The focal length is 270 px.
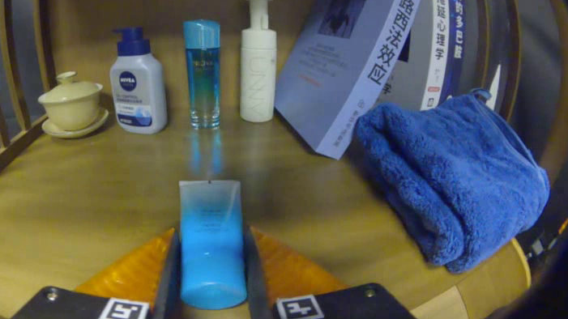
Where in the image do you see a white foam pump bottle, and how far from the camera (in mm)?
(257, 61), 291 mm

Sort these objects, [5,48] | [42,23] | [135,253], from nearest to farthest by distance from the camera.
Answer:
1. [135,253]
2. [5,48]
3. [42,23]

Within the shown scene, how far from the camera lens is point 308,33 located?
31.9 cm

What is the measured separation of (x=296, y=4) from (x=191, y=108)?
224mm

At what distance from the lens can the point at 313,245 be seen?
0.552 ft

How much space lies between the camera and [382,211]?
20.3cm

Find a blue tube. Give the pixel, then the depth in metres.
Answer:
(211, 244), 0.122 metres

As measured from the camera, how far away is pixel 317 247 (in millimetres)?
167

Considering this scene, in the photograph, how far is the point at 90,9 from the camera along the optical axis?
223 millimetres

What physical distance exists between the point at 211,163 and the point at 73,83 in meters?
0.198

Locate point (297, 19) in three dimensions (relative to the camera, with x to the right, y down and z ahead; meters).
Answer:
(0.031, -0.222, 0.328)

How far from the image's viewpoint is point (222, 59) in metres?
0.327

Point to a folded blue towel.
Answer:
[450,178]

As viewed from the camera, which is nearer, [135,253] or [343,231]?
[135,253]

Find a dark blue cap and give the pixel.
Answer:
(133, 47)

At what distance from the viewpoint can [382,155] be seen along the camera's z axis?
210mm

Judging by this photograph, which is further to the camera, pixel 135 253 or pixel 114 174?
pixel 114 174

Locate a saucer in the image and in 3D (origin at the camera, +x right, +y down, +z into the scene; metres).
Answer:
(76, 132), at (-0.229, -0.030, 0.229)

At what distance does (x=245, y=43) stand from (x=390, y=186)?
0.770 ft

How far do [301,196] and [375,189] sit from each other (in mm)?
70

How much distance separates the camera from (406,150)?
0.190m

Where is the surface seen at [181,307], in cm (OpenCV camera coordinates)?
(-4.7, 9.3, 11.3)

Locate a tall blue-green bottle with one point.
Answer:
(202, 73)
